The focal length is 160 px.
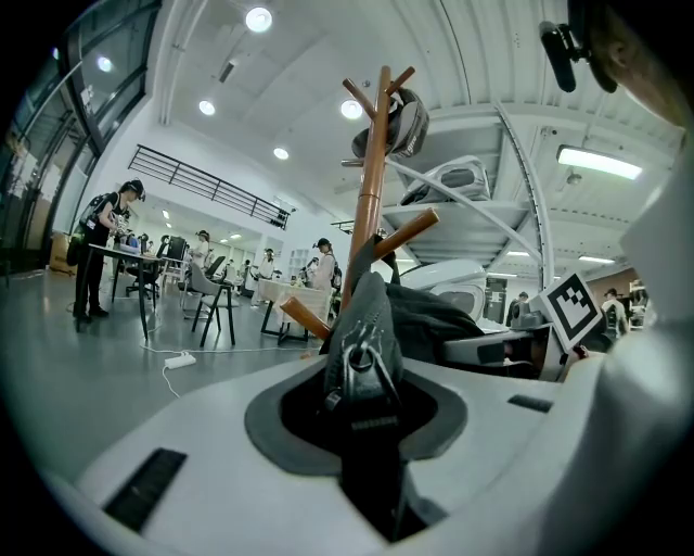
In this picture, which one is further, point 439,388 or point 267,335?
point 267,335

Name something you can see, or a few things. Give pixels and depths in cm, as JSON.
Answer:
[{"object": "bag", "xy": [373, 315], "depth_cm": 9.7}]

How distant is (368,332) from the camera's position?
9.0 centimetres

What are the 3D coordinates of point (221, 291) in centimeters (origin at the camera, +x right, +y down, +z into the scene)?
(-120.7, 16.7, 132.1)

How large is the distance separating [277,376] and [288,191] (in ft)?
21.600

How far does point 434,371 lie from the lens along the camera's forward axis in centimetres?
7.5

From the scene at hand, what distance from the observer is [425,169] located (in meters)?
0.811

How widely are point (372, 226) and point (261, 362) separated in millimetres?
1638

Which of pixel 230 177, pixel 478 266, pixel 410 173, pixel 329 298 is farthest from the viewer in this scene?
pixel 230 177

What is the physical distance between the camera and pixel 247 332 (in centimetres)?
185.2

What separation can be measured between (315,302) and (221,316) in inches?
59.86

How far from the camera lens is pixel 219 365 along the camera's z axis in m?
1.040

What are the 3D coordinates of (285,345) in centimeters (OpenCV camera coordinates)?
(-75.8, 86.2, 179.8)

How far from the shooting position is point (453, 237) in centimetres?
73.9

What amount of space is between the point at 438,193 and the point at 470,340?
552 millimetres

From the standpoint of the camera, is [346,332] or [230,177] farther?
[230,177]

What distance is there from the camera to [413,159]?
0.755 metres

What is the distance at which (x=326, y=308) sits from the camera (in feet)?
7.150
